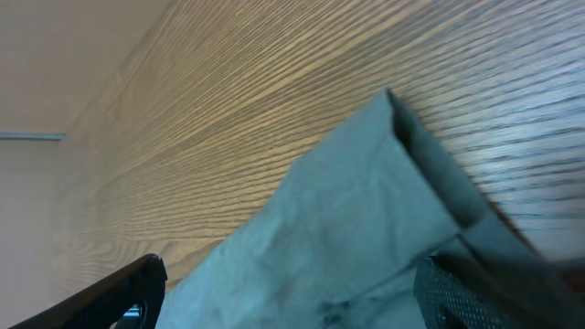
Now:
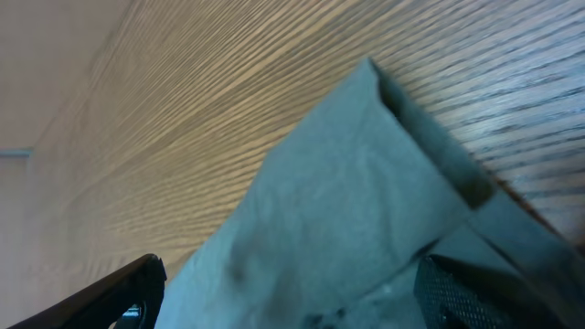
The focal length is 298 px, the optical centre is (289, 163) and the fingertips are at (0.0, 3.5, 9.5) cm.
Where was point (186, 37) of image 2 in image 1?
[220, 45]
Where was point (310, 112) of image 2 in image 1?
[332, 132]
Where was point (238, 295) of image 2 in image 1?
[262, 282]
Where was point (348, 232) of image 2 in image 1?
[359, 237]
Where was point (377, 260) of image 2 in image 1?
[382, 262]
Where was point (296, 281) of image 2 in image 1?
[314, 274]
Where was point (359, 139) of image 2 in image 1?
[373, 163]
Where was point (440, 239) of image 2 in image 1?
[434, 249]
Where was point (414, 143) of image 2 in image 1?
[418, 171]
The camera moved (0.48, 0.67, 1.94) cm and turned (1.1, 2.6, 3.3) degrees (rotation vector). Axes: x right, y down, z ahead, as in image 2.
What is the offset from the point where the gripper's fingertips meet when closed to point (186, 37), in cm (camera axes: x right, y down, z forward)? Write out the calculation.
Same point in image 1: (220, 45)
Lens distortion: small
Corrected for the turn = (220, 45) rotated by (-1.1, -2.6, -3.3) degrees = (200, 55)
Parallax in y = 55 - 37 = 18 px
Pixels from centre = 55 - 163 = -108 px
Depth = (focal length * move down - pixels from centre * move ahead) / parallax = (298 * 0.67 - (-108) * 1.94) / 18 = (199.66 - (-209.52)) / 18 = 409.18 / 18 = 22.7 cm
Right of the camera ≈ -8.0 cm
Down from the camera ≈ -9.8 cm
From the fingertips = (right, down, depth) - fingertips = (-8.0, -9.8, 22.7) - (0.0, 3.5, 9.5) = (-8.0, -13.3, 13.2) cm
Between the fingers? no
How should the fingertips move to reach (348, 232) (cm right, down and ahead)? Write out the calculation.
Same point in image 1: (359, 237)
Lens distortion: small
Corrected for the turn = (359, 237) rotated by (-1.1, -2.6, -3.3) degrees = (349, 239)
Parallax in y = 239 - 232 = 7 px, too small to triangulate
Depth by eye ≈ 11.6 cm
Right of the camera = (x - centre x) * depth / focal length = (348 - 289) * 11.6 / 298 = 2.3 cm
Down from the camera = (y - centre y) * depth / focal length = (232 - 163) * 11.6 / 298 = 2.7 cm
From the fingertips = (right, down, depth) - fingertips = (2.3, 2.7, 11.6) - (0.0, 3.5, 9.5) = (2.3, -0.8, 2.1) cm
Between the fingers? no
